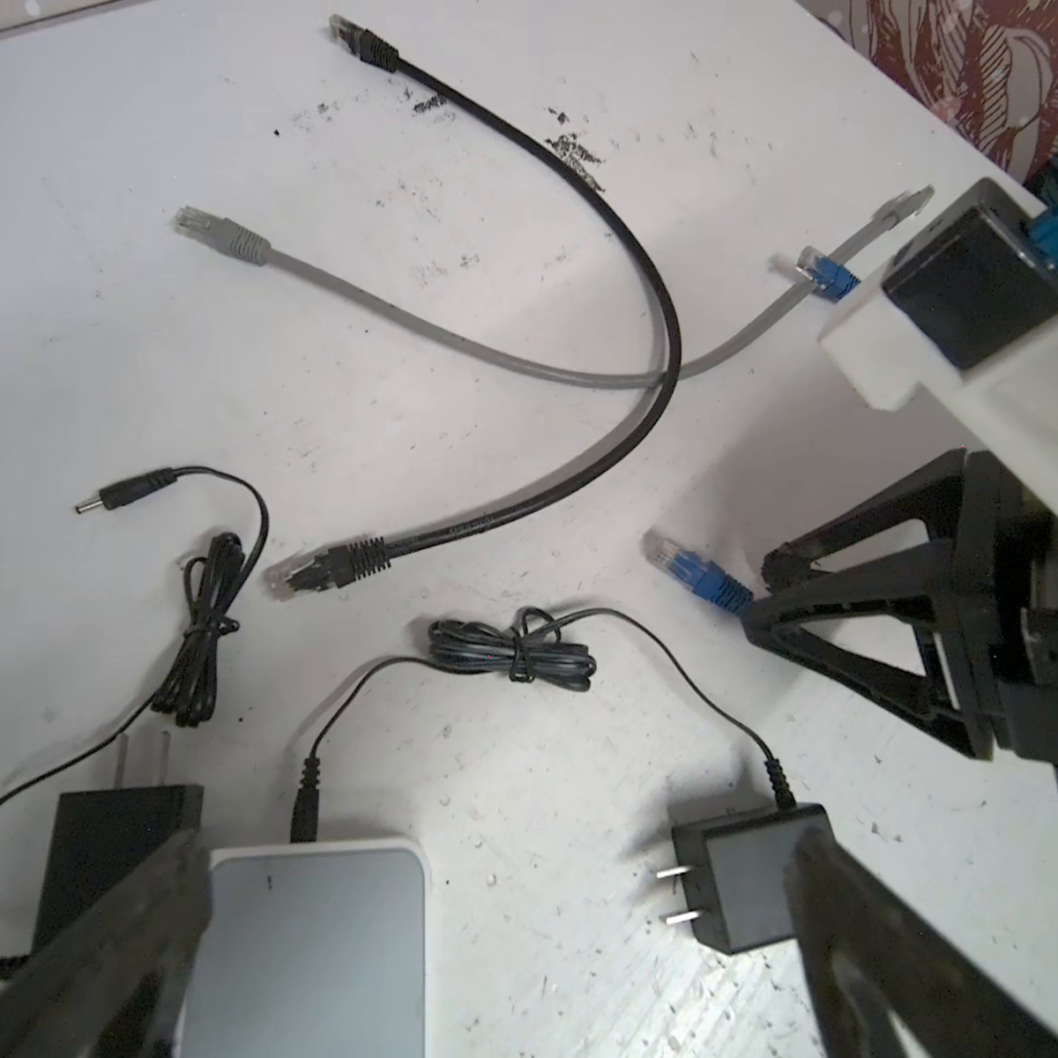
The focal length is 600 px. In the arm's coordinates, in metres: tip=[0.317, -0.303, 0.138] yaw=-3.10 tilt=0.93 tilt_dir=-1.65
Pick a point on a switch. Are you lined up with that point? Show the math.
Switch: at (311, 945)
Going straight down, the gripper lands at: (430, 841)
Gap right in the image ~ -0.035 m
Gap up in the image ~ -0.025 m
Image right, in the arm's axes = (cos(yaw), sin(yaw)) = (cos(-3.10), sin(-3.10)) = (-0.999, -0.042)
Image up, in the arm's axes = (-sin(yaw), cos(yaw)) = (0.042, -0.999)
Move = gap right * image right + gap up * image up = -0.035 * (-0.999, -0.042) + (-0.025) * (0.042, -0.999) = (0.034, 0.026) m
New position = tip + move = (0.317, -0.303) + (0.034, 0.026) = (0.351, -0.277) m
Distance to move = sqrt(0.034**2 + 0.026**2) = 0.043 m
Lined up (within 0.02 m)? 0.043 >= 0.02, so no
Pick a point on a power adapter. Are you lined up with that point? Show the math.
Power adapter: at (743, 888)
Going straight down, the gripper lands at: (430, 841)
Gap right in the image ~ 0.101 m
Gap up in the image ~ -0.013 m
Image right, in the arm's axes = (cos(yaw), sin(yaw)) = (cos(-3.10), sin(-3.10)) = (-0.999, -0.042)
Image up, in the arm's axes = (-sin(yaw), cos(yaw)) = (0.042, -0.999)
Move = gap right * image right + gap up * image up = 0.101 * (-0.999, -0.042) + (-0.013) * (0.042, -0.999) = (-0.101, 0.009) m
New position = tip + move = (0.317, -0.303) + (-0.101, 0.009) = (0.216, -0.294) m
Distance to move = sqrt((-0.101)**2 + 0.009**2) = 0.101 m
Lined up (within 0.02 m)? 0.101 >= 0.02, so no
